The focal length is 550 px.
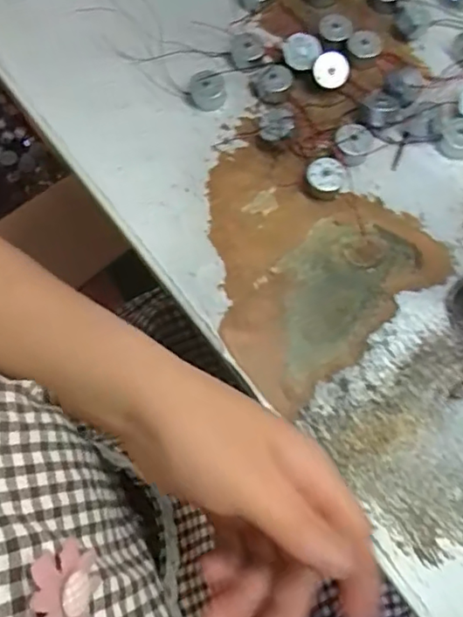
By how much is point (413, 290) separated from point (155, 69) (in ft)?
0.76

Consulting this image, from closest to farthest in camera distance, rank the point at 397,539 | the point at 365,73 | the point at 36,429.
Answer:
1. the point at 36,429
2. the point at 397,539
3. the point at 365,73

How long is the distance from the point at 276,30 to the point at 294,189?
0.450 ft

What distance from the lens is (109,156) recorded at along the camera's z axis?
0.36 m

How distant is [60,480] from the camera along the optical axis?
0.25m

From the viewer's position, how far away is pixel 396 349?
316mm

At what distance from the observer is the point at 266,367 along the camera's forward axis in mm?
316

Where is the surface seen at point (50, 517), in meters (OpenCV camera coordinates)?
(-0.073, 0.083, 0.239)

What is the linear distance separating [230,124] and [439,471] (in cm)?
24.4

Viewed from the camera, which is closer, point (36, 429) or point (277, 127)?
point (36, 429)

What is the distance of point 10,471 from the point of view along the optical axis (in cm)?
23.3

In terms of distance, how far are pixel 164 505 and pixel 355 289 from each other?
0.19 meters

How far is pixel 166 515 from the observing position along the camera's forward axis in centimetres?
38.4

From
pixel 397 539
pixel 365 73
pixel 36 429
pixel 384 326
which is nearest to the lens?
pixel 36 429

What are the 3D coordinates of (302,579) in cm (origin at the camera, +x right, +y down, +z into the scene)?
(3.2, 11.9, 26.2)

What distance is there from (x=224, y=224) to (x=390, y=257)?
103 mm

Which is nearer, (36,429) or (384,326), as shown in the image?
(36,429)

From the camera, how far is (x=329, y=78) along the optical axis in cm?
35.3

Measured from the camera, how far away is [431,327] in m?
0.32

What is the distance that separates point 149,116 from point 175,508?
0.875 feet

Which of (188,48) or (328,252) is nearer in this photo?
(328,252)

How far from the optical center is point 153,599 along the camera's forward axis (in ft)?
0.88

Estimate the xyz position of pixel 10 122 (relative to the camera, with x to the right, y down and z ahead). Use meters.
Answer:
(-0.314, -0.265, 0.772)
